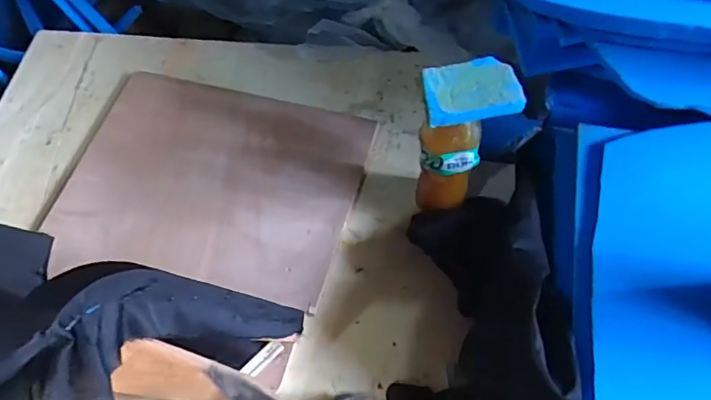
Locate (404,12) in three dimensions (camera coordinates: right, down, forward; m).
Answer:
(0.089, -0.344, 0.955)

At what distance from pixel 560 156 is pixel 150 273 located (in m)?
0.617

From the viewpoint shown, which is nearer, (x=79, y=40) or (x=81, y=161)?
(x=81, y=161)

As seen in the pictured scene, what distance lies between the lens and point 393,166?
89.7 centimetres

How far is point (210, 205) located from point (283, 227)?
0.131 m

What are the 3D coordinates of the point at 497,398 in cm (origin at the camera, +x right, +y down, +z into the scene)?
(17.1, 23.9, 62.6)

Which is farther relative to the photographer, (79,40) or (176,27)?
(176,27)

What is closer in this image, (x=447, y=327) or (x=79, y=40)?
(x=447, y=327)

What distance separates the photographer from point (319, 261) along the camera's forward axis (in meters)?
0.792

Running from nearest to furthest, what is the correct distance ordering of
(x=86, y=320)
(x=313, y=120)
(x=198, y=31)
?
(x=86, y=320) → (x=313, y=120) → (x=198, y=31)

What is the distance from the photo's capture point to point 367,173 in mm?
862

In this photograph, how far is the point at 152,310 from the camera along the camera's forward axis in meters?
0.344

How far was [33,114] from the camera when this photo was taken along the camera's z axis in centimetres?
96.6

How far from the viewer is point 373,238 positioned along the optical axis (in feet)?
2.714

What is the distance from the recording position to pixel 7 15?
126.8cm

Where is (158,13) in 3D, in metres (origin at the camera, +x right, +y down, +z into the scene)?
(-0.489, -0.463, 1.291)

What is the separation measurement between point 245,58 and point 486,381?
0.693 m

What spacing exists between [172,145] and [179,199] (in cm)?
10.8

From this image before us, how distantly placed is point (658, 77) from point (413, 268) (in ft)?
1.331

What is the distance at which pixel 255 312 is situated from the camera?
54.6 centimetres

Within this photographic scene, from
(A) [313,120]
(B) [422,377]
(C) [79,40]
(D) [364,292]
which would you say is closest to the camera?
(B) [422,377]

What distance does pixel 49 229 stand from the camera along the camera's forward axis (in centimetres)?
84.2

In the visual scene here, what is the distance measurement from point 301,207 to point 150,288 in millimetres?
498
